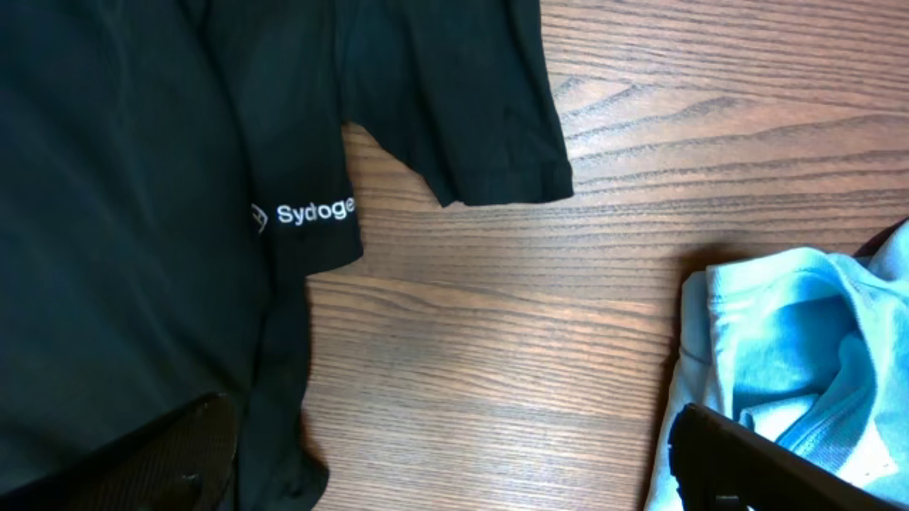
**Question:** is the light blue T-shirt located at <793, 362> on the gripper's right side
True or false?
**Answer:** true

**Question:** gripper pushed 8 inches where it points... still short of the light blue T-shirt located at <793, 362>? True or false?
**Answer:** false

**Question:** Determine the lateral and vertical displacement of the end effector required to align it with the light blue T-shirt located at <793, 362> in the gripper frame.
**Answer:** right 7.3 inches, down 3.5 inches

